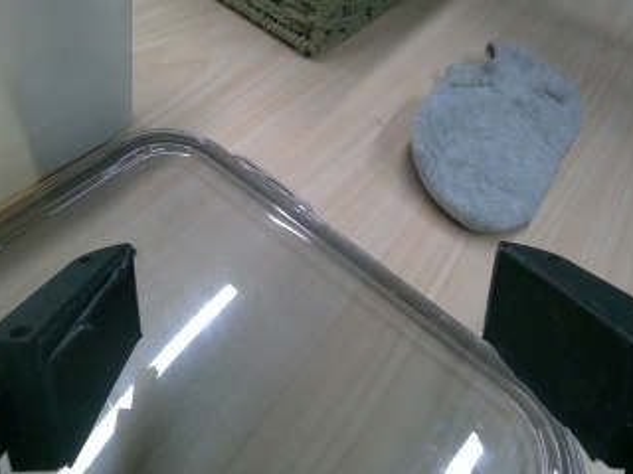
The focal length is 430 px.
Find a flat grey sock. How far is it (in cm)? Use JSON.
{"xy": [495, 139], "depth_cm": 22.1}
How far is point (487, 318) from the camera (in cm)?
9.6
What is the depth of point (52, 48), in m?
0.12
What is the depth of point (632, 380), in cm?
6.1
